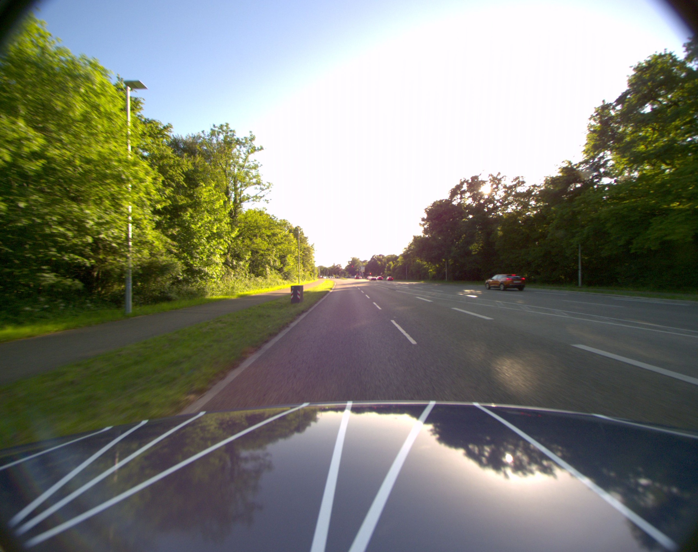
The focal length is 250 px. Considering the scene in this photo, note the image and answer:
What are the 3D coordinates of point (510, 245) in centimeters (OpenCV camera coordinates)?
(2312, -472, 3536)

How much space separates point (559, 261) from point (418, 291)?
1575 centimetres

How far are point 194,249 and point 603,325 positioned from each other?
1788 centimetres

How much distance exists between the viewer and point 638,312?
9.96 metres

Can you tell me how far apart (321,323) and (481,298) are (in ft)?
40.9

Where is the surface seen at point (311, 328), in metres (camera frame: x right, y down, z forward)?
(-1.30, 1.65, 8.16)

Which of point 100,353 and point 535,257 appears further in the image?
point 535,257

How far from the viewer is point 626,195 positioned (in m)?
16.5

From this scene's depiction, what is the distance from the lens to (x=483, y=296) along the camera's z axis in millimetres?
17618

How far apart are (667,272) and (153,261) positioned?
104 feet

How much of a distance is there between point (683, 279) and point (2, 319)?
32.5 m

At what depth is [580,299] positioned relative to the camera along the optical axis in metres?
14.6

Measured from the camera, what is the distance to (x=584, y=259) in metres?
24.6

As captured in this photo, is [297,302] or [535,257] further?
[535,257]

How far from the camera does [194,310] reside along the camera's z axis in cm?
1181

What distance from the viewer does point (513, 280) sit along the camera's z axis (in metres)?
20.4

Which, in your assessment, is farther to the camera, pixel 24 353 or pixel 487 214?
pixel 487 214

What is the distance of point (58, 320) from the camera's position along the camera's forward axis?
803 cm

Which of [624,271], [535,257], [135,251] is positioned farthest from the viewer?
[535,257]

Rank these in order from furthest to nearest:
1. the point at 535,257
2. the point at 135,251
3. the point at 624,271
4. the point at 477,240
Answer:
the point at 477,240 → the point at 535,257 → the point at 624,271 → the point at 135,251

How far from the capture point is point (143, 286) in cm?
1053

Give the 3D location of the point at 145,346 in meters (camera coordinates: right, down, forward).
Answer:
(-5.01, 1.64, 6.00)

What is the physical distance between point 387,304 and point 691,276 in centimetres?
1946
